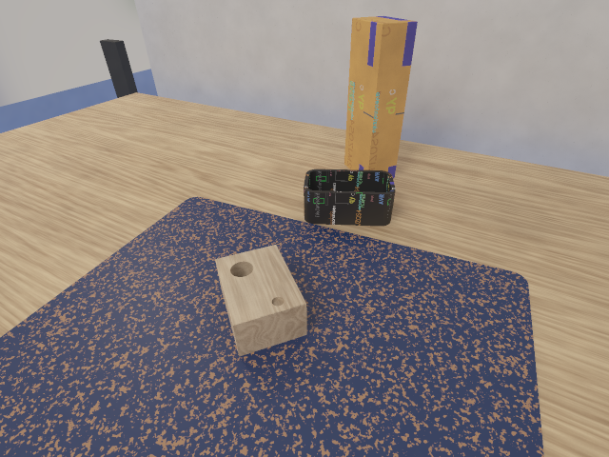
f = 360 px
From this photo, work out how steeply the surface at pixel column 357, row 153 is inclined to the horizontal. 90 deg
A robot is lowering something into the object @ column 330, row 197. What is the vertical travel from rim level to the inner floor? 38 mm
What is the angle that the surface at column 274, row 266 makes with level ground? 0 deg
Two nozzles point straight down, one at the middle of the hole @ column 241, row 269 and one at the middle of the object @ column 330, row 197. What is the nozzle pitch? 180 mm
